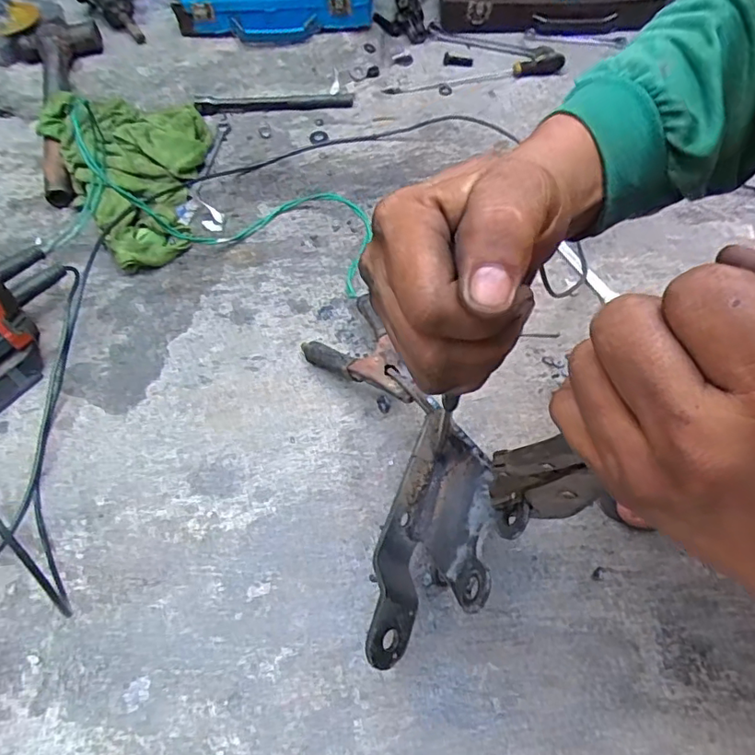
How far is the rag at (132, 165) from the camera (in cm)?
72.9
